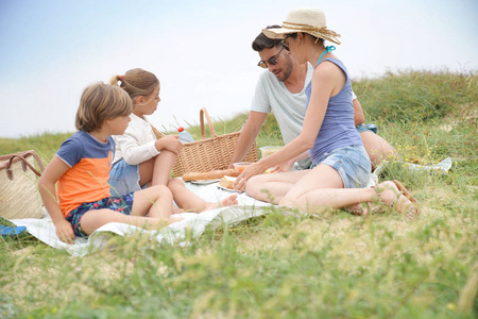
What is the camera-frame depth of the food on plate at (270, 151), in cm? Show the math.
Edges: (260, 150), (282, 146)
Physical span across the view ≈ 26.1 cm
Span in pixels = √((282 - 260)² + (150 - 146)²) = 22 px
Focal length ≈ 440 px
Distance = focal length · physical span / span in pixels = 440 · 26.1 / 22 = 522.0 cm
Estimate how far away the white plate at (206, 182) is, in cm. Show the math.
Edges: (190, 182), (219, 181)
Physical span across the view ≈ 31.7 cm
Span in pixels = √((219 - 190)² + (182 - 181)²) = 29 px
Distance = focal length · physical span / span in pixels = 440 · 31.7 / 29 = 481.0 cm
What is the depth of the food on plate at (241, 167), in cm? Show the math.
Edges: (233, 167), (253, 162)
Physical span across the view ≈ 21.6 cm
Span in pixels = √((253 - 233)² + (167 - 162)²) = 21 px
Distance = focal length · physical span / span in pixels = 440 · 21.6 / 21 = 452.6 cm
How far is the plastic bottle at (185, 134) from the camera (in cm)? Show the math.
Edges: (178, 127), (192, 142)
Physical span across the view ≈ 23.8 cm
Span in pixels = √((192 - 178)² + (142 - 127)²) = 21 px
Distance = focal length · physical span / span in pixels = 440 · 23.8 / 21 = 498.7 cm
